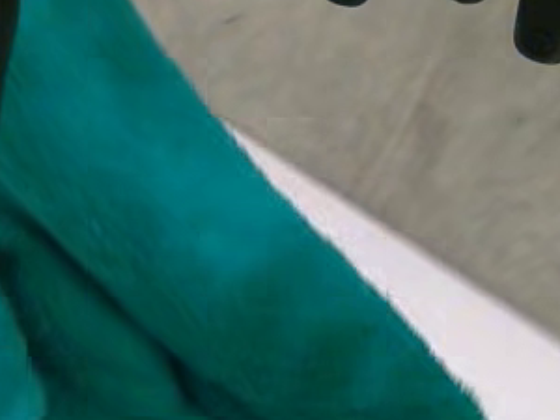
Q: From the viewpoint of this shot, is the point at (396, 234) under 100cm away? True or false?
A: True
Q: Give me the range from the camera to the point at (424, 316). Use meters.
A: Roughly 0.596m from the viewpoint.
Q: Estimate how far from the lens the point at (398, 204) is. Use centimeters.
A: About 70.5cm from the camera.
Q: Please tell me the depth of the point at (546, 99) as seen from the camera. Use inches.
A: 24.4in.
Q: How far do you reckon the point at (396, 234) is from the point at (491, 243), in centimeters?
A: roughly 9.2cm
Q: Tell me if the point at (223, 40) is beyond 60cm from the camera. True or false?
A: True
